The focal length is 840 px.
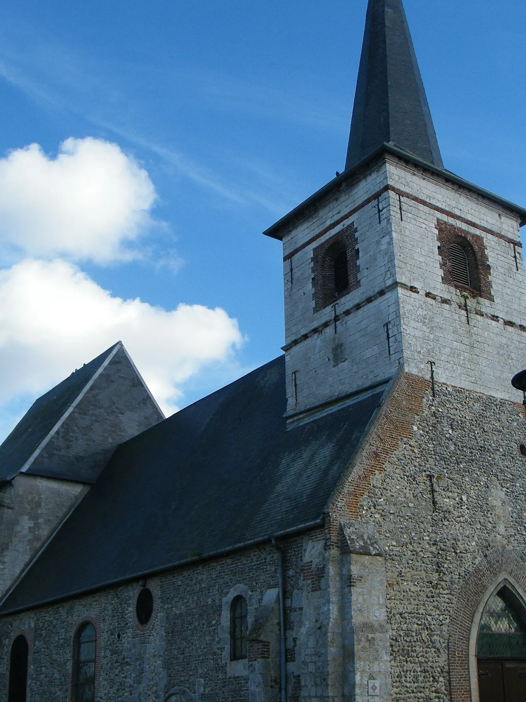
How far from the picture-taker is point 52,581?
23.3m

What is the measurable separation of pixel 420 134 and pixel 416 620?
12.3 meters

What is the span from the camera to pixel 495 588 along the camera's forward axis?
16632mm

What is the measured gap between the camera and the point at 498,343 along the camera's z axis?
19695mm

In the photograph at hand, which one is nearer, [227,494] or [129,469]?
[227,494]

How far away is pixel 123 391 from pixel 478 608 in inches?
718

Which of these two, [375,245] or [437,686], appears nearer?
[437,686]

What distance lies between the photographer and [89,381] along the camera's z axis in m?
30.7

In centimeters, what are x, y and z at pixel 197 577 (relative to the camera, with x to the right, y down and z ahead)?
(-137, 474, 1743)

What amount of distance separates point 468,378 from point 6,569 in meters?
15.6

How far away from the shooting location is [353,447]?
16.1 metres

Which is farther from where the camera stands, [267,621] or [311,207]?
[311,207]

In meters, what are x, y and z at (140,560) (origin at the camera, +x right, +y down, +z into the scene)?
(-2.87, 4.91, 19.53)

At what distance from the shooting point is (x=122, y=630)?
1941cm

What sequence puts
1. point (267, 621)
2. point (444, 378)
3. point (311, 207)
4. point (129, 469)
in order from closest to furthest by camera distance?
point (267, 621) → point (444, 378) → point (311, 207) → point (129, 469)

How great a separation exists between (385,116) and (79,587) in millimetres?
14279

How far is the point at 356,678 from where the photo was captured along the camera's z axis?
533 inches

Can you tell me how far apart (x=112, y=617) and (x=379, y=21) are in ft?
56.8

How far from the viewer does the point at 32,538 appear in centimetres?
2658

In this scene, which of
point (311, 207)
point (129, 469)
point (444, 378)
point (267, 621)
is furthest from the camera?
point (129, 469)

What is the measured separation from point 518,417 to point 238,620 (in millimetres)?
7840

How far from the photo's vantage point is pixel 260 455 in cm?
1967

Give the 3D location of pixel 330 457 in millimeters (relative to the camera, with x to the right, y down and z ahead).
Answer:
(1338, 2103, 16608)
